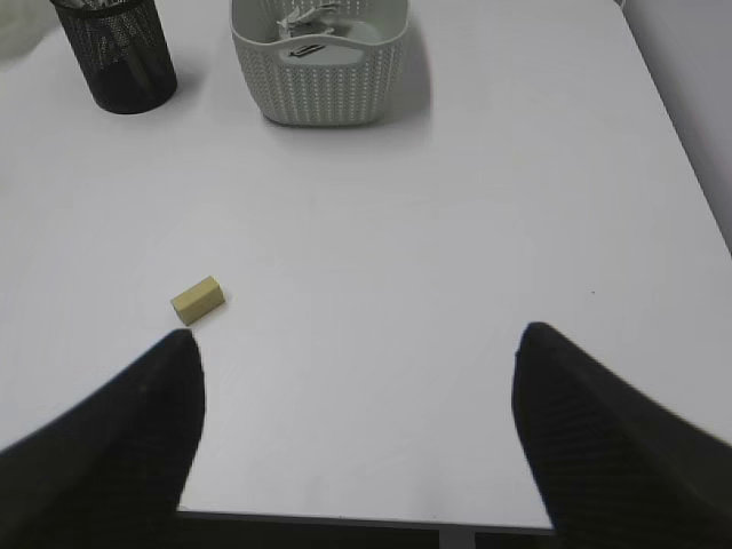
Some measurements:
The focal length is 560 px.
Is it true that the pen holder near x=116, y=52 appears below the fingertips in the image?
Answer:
no
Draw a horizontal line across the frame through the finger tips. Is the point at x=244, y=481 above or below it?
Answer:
below
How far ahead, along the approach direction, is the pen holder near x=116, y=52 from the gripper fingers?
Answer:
roughly 40.3 cm
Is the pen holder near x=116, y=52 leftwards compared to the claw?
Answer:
yes
